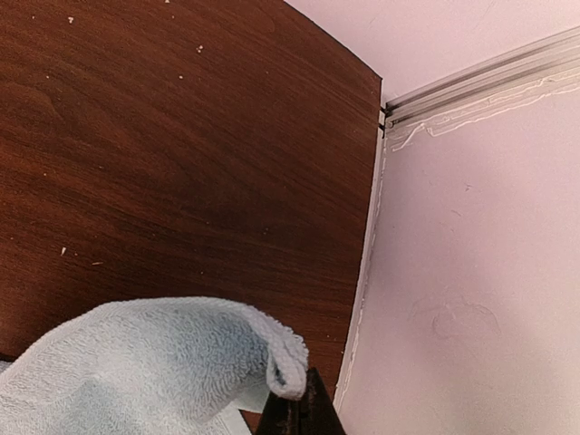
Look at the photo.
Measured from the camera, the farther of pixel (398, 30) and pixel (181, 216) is pixel (398, 30).
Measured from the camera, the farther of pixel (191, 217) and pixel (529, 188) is pixel (529, 188).
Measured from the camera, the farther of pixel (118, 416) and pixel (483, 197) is pixel (483, 197).
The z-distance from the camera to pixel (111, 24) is 17.6 cm.
